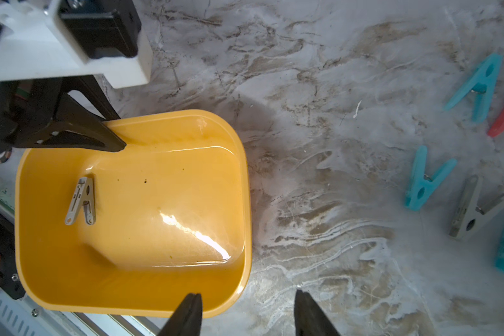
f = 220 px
1. In this image, how far are the gripper's fingertips from the grey clothespin seen at x=471, y=218?
I'd put it at 215 mm.
2. Q: lateral offset of the teal clothespin seen at x=424, y=185 from the end effector's fingertips.
Roughly 157 mm to the right.
3. The teal clothespin seen at x=424, y=185: how far in front of the fingers, along the direction the hand points?
Estimated 112 mm.
